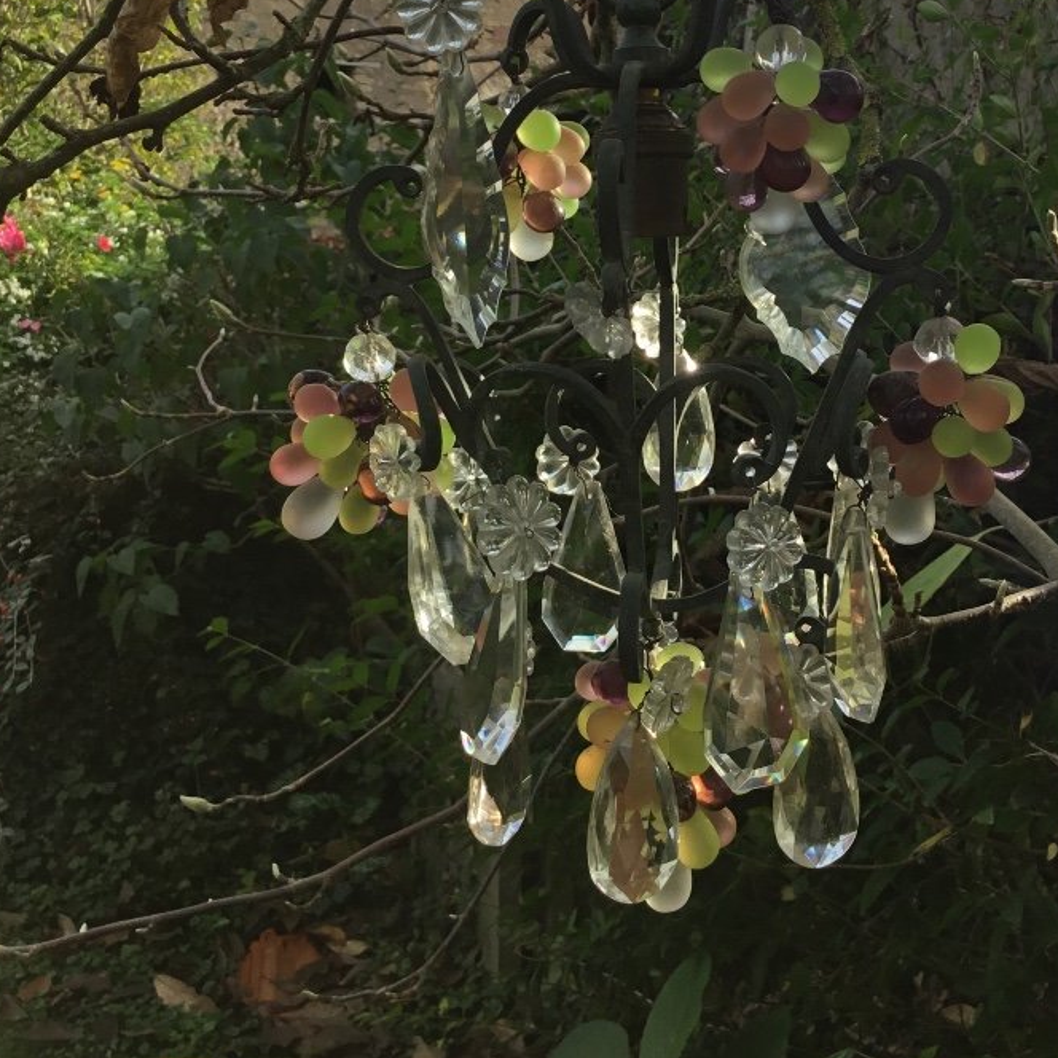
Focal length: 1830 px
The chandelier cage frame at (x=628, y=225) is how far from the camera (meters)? 0.798 meters
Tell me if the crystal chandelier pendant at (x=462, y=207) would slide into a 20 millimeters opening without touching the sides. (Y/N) N
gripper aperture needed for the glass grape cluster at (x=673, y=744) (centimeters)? 6.0 centimeters
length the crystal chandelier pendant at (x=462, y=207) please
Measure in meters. 0.118 meters
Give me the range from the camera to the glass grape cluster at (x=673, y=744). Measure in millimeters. 760 millimeters
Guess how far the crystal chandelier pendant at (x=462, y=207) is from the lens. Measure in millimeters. 740 millimeters
